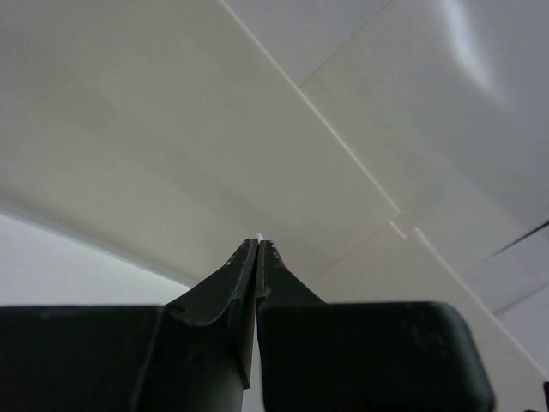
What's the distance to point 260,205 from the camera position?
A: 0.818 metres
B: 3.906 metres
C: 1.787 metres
A
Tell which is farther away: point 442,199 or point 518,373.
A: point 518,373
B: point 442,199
B
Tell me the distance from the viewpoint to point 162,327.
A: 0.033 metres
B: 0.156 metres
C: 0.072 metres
A
